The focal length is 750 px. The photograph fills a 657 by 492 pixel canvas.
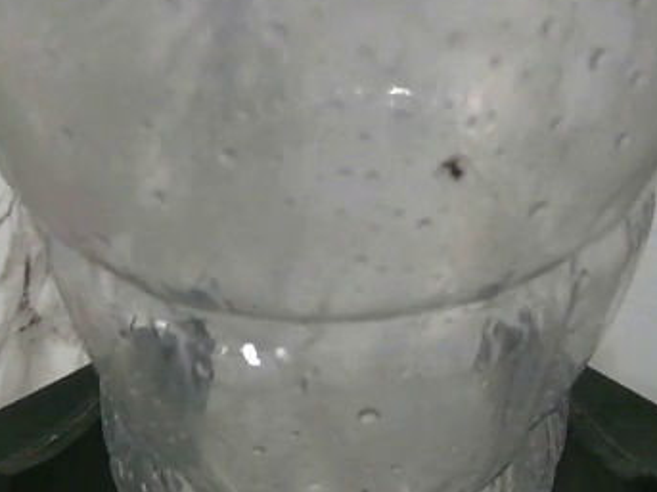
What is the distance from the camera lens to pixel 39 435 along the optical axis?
0.09 metres

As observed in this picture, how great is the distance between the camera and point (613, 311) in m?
0.23

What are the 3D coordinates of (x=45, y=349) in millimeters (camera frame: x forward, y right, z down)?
(275, -101, 37)

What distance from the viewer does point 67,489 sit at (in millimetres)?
82

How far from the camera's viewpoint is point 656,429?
83 millimetres

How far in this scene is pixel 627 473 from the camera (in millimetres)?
68

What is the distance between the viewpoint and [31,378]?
27.3cm

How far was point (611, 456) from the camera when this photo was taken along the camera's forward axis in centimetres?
7.5

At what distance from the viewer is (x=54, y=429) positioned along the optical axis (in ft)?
0.29

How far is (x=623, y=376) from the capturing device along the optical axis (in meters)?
0.23
